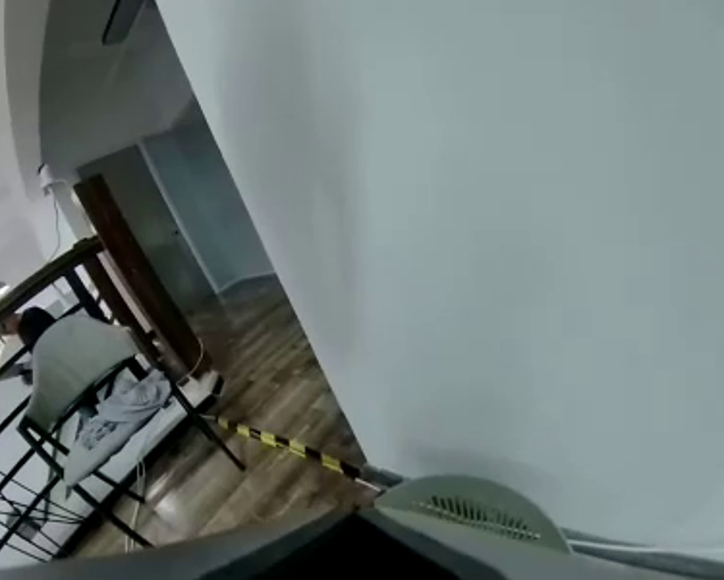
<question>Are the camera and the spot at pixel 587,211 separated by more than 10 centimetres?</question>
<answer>yep</answer>
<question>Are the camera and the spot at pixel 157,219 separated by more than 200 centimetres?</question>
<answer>yep</answer>
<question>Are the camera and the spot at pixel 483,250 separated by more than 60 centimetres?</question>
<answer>nope</answer>
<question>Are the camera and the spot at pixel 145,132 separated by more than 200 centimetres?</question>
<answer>yep</answer>
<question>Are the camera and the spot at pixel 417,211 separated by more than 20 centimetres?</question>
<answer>yep</answer>
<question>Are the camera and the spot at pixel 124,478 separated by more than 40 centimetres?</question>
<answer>yep</answer>
